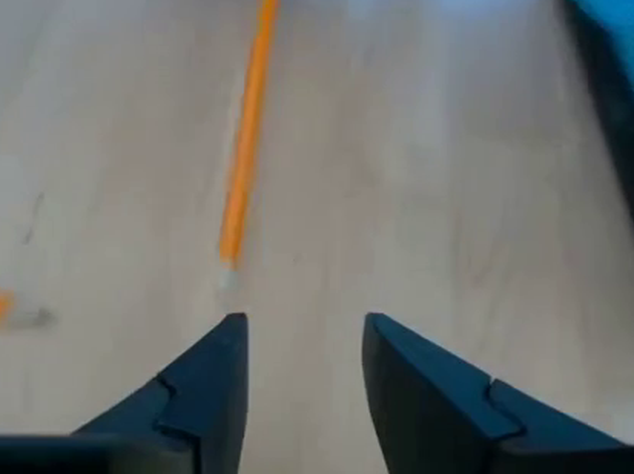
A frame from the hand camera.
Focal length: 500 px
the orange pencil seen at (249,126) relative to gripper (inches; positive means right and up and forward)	-0.4, 1.3, 5.0
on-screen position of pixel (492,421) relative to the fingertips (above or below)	below
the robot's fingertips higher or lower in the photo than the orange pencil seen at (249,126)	lower
